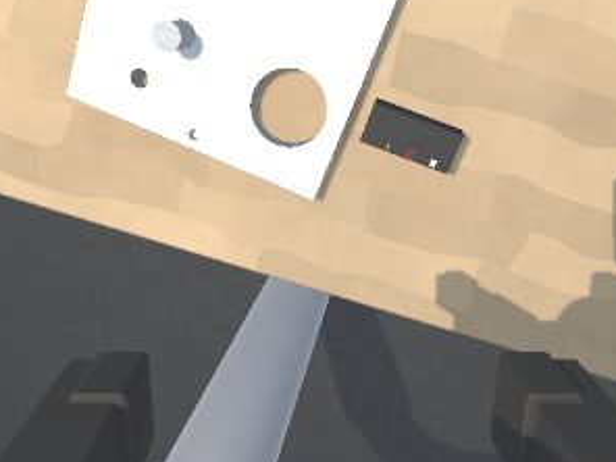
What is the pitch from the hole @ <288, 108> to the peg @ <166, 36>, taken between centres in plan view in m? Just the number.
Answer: 0.075
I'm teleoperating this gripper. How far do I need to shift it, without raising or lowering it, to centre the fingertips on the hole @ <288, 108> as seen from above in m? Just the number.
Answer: 0.062
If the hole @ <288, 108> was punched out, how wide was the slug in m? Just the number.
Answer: 0.047
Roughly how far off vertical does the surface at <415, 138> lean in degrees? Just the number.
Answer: 90
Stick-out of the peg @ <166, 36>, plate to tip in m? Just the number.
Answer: 0.026
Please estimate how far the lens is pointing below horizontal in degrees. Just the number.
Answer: 69
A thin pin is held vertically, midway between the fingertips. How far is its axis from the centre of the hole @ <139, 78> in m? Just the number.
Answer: 0.155
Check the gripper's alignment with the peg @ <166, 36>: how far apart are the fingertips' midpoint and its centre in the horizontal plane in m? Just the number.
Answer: 0.135
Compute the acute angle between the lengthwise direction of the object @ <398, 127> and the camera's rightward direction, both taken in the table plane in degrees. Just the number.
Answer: 19
